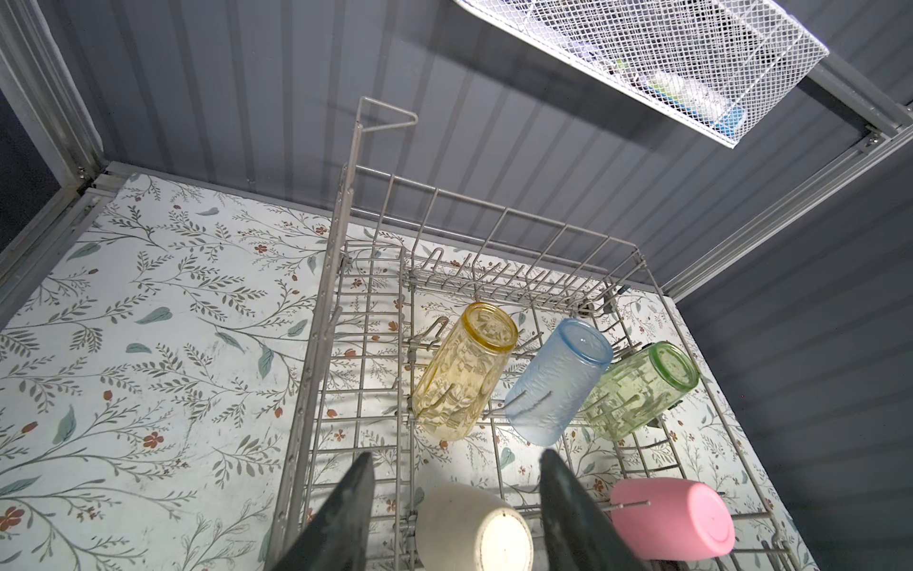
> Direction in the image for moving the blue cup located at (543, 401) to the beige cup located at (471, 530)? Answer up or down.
down
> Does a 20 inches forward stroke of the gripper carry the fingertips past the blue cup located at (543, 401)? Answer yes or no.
Yes.
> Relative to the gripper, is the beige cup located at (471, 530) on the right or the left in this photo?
right
